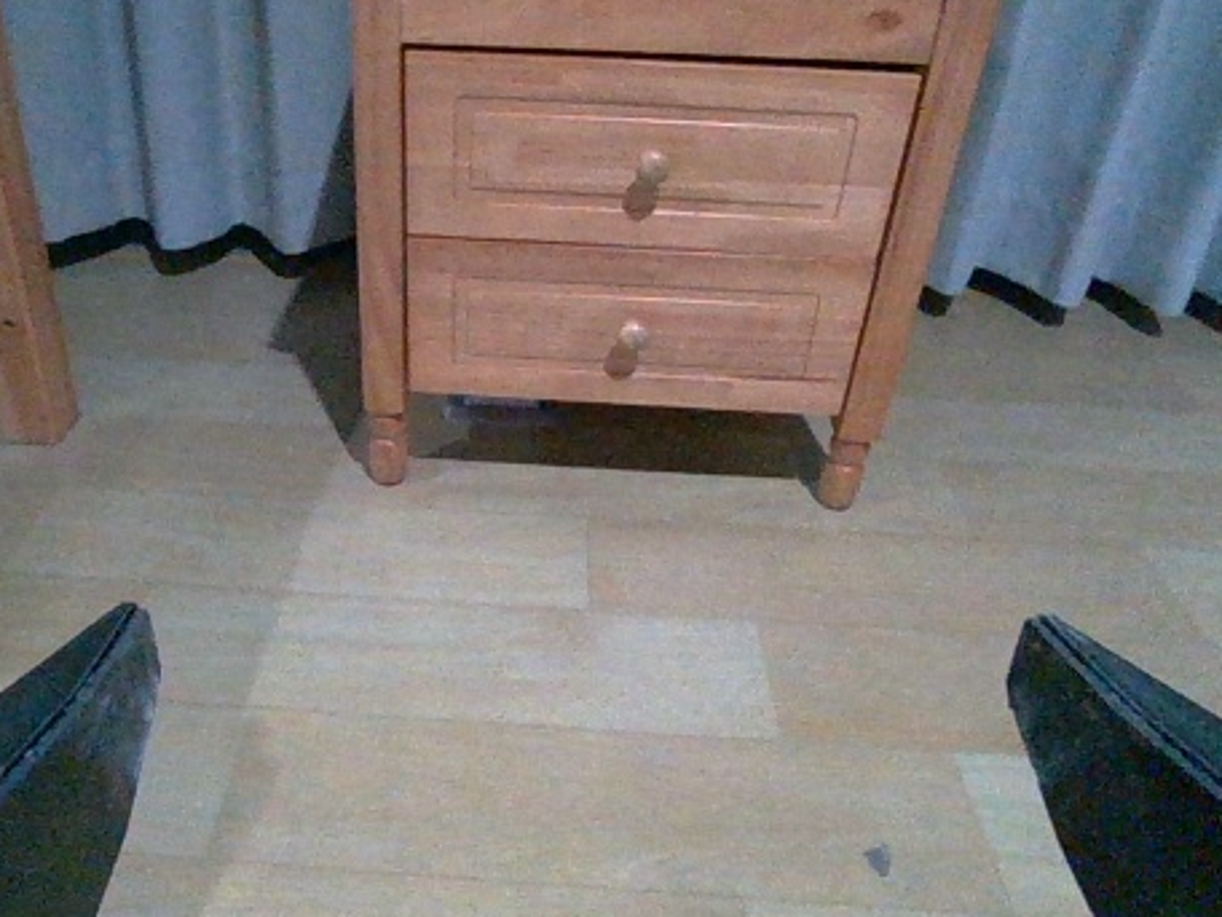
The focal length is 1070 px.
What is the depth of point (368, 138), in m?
0.803
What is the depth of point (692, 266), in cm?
85.6
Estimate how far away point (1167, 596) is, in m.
0.878
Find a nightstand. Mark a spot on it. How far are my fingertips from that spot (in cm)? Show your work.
Where the fingertips would meet: pixel (578, 654), depth ≈ 10.2 cm
Nightstand: pixel (679, 14), depth ≈ 74.4 cm
Ahead = object depth − fingertip depth = 74.4 − 10.2 = 64.2 cm
Right of the fingertips ≈ 12.7 cm
Down from the fingertips ≈ -31.0 cm
Straight-line distance = √(ahead² + right² + down²) = √(64.2² + 12.7² + (-31.0)²) = 72.4 cm
